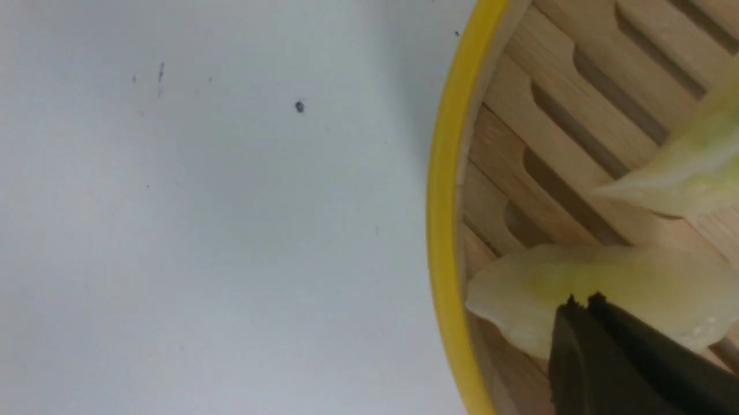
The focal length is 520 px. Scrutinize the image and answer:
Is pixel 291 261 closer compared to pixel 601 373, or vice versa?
pixel 601 373

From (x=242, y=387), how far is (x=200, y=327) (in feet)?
0.095

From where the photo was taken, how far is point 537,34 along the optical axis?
14.3cm

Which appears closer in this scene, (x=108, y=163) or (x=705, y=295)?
(x=705, y=295)

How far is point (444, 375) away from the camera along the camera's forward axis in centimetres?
18.2

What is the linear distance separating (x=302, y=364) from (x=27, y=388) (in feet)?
0.461

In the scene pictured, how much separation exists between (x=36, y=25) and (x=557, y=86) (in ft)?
0.700

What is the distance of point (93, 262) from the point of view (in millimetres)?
222

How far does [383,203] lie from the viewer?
181 millimetres

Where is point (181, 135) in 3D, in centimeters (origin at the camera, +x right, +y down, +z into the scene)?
(-7.6, -3.2, 20.2)

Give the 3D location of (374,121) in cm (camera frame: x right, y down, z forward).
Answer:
(-0.2, -3.3, 17.9)

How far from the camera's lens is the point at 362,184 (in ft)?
0.598

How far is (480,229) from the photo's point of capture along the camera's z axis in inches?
5.96

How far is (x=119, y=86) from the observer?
0.210 metres

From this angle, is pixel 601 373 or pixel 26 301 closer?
pixel 601 373

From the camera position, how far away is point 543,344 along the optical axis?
13.6cm

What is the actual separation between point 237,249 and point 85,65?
10.0 centimetres

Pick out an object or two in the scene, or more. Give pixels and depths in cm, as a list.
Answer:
- pale green dumpling (634, 288): 13.0 cm
